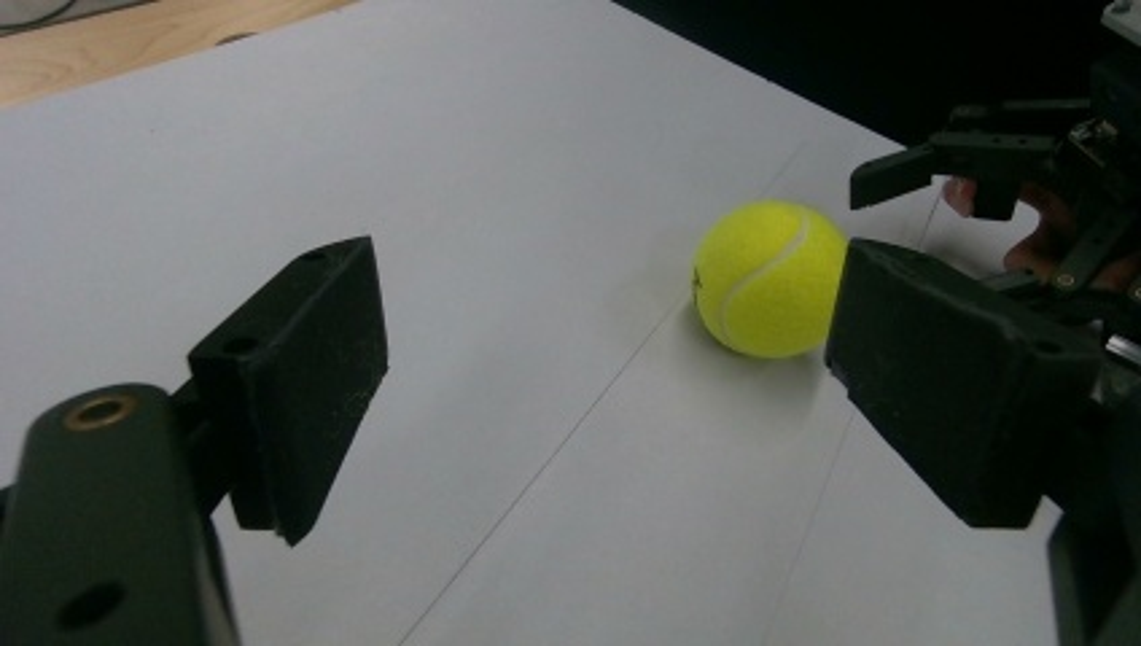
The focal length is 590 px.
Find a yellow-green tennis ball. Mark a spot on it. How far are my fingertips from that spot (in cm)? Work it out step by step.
Where the fingertips would meet: pixel (596, 297), depth ≈ 10.8 cm
Yellow-green tennis ball: pixel (770, 248), depth ≈ 22.3 cm
Forward = object depth - fingertip depth = 22.3 - 10.8 = 11.5 cm
Right of the fingertips ≈ 7.2 cm
Down from the fingertips ≈ -2.4 cm
Straight-line distance = sqrt(forward^2 + right^2 + down^2) = sqrt(11.5^2 + 7.2^2 + (-2.4)^2) = 13.8 cm
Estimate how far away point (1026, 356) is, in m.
0.066
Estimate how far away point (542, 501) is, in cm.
20.4
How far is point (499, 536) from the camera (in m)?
0.193
